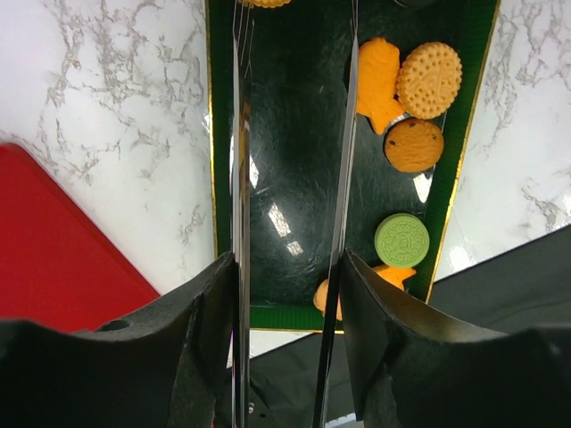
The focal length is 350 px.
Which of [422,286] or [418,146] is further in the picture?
[422,286]

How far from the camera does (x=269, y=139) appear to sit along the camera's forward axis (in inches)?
10.48

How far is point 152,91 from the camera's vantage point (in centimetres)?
25.6

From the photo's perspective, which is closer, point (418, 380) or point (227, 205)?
point (418, 380)

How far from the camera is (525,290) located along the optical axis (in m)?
0.320

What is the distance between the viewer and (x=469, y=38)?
23.4 centimetres

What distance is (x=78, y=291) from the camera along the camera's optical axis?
0.319 metres

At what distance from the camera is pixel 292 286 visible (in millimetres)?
318

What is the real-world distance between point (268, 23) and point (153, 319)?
221 mm

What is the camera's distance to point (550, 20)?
238mm

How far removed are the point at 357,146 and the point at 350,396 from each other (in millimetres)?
265

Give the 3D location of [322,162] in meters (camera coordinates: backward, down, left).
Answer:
(-0.273, -0.041, -0.025)

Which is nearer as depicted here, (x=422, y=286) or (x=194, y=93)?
(x=194, y=93)

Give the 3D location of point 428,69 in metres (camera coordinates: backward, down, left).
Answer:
(-0.229, -0.096, -0.091)

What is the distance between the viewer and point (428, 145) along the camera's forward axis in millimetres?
259

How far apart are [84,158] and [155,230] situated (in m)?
0.079

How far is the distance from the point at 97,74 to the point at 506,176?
32.4cm

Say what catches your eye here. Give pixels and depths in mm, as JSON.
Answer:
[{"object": "red panel", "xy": [54, 241], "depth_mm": 297}, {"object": "green cookie", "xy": [401, 241], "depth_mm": 284}, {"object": "black tray", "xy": [285, 134], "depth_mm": 265}, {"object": "counter", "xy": [134, 107], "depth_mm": 260}]
